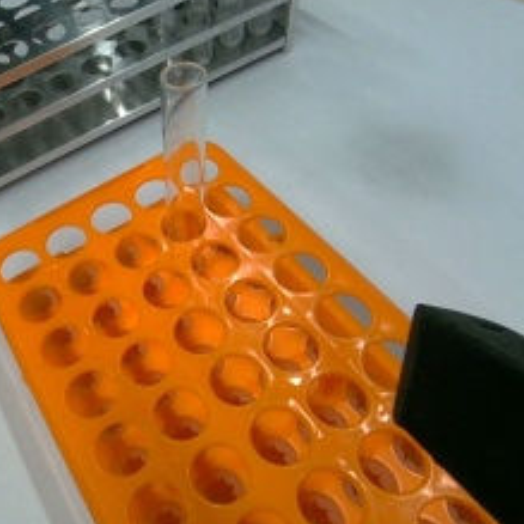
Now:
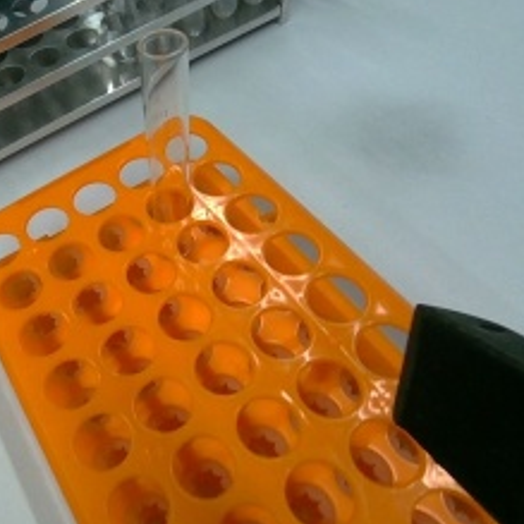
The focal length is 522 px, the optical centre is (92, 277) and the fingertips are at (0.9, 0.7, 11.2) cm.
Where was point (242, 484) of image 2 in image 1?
[256, 490]
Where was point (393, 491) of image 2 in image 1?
[400, 498]
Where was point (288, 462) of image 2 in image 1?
[299, 469]
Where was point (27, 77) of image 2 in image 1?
[44, 101]
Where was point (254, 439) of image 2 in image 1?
[266, 448]
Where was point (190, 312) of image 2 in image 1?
[202, 327]
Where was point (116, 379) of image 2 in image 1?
[133, 390]
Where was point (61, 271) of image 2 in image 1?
[78, 287]
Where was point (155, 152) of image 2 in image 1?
[171, 174]
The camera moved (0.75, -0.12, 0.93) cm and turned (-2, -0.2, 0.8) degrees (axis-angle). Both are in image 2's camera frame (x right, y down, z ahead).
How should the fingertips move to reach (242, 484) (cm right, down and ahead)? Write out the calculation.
Match in image 1: (256, 490)
Lens distortion: small
Without the rotation = (256, 490) rotated by (2, 0.2, -0.8) degrees = (259, 467)
Parallax in x = 259 − 242 = 17 px
Pixels from centre = 259 − 92 = 167 px
Depth = (focal length × move right − pixels from centre × move ahead) / parallax = (522 × 0.75 − 167 × 0.93) / 17 = (391.5 − 155.31) / 17 = 236.19 / 17 = 13.9 cm
Right of the camera = (x − centre x) × depth / focal length = (242 − 92) × 13.9 / 522 = 4.0 cm
Down from the camera = (y − centre y) × depth / focal length = (484 − 277) × 13.9 / 522 = 5.5 cm
From the fingertips = (right, down, depth) − fingertips = (4.0, 5.5, 13.9) − (0.9, 0.7, 11.2) = (3.1, 4.8, 2.7) cm
Between the fingers? no
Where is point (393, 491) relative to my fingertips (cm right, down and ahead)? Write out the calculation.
Match in image 1: (400, 498)
Lens distortion: small
Without the rotation = (400, 498) rotated by (2, 0.2, -0.8) degrees = (401, 473)
Parallax in y = 473 − 491 = -18 px
Pixels from centre = 473 − 277 = 196 px
Depth = (focal length × move down − pixels from centre × move ahead) / parallax = (522 × (-0.12) − 196 × 0.93) / (-18) = (-62.64 − 182.28) / (-18) = -244.92 / (-18) = 13.6 cm
Right of the camera = (x − centre x) × depth / focal length = (393 − 92) × 13.6 / 522 = 7.8 cm
Down from the camera = (y − centre y) × depth / focal length = (491 − 277) × 13.6 / 522 = 5.6 cm
From the fingertips = (right, down, depth) − fingertips = (7.8, 5.6, 13.6) − (0.9, 0.7, 11.2) = (6.9, 4.9, 2.4) cm
Between the fingers? no
